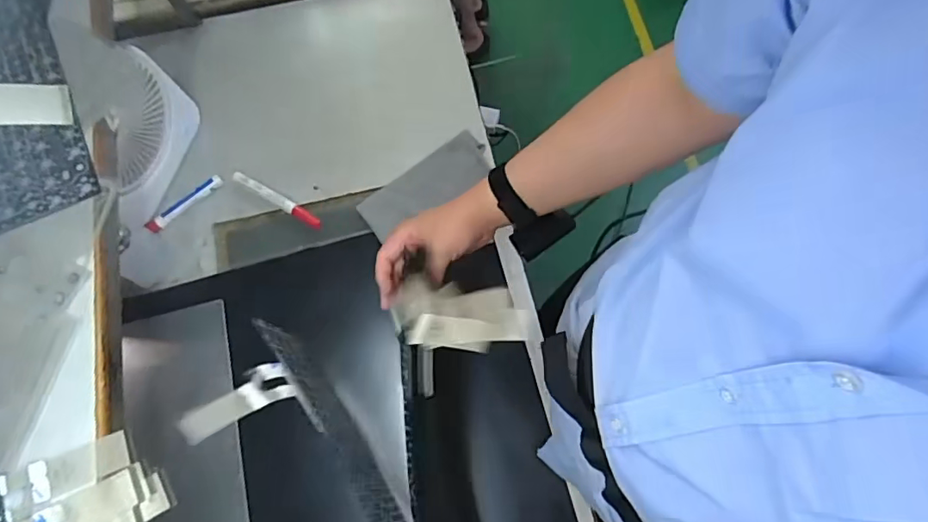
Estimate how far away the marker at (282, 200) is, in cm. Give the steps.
Edges: (233, 174), (321, 225)
Physical size parallel to the image plane ~ 13.6 cm
Size in pixels = sqrt((321 - 233)**2 + (225 - 174)**2) = 102 px
Focal length ~ 540 px
Distance = focal length * physical size / size in pixels = 540 * 13.6 / 102 = 72.0 cm
